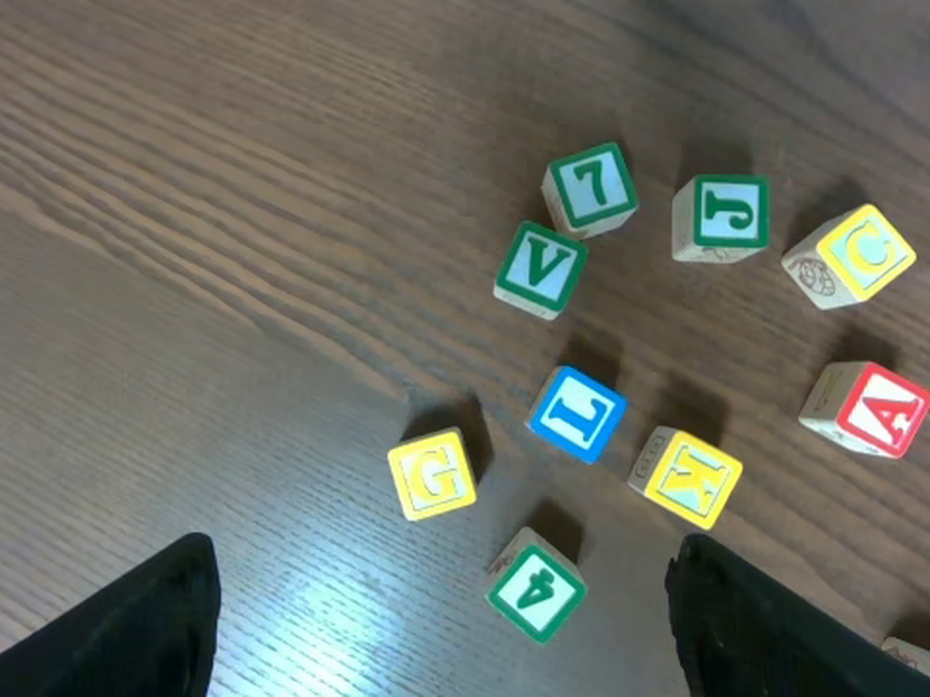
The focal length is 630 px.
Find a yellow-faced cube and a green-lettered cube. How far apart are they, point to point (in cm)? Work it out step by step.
Yellow-faced cube: pixel (431, 471), depth ≈ 25.5 cm
Green-lettered cube: pixel (539, 272), depth ≈ 25.7 cm
Offset in the image plane ≈ 9.2 cm
Depth offset = 25.7 - 25.5 = 0.2 cm
Total distance = √(offset in the image plane² + depth offset²) = √(9.2² + 0.2²) = 9.2 cm
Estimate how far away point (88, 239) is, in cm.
30.2
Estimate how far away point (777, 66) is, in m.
0.287
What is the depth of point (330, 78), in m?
0.300
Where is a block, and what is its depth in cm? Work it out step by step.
Position in the image: (853, 254)
Edges: (821, 225), (876, 293)
Apparent size = √((876 - 821)² + (293 - 225)²) = 87 px
Actual size ≈ 3.4 cm
Distance = focal length · actual size / apparent size = 630 · 3.4 / 87 = 24.6 cm
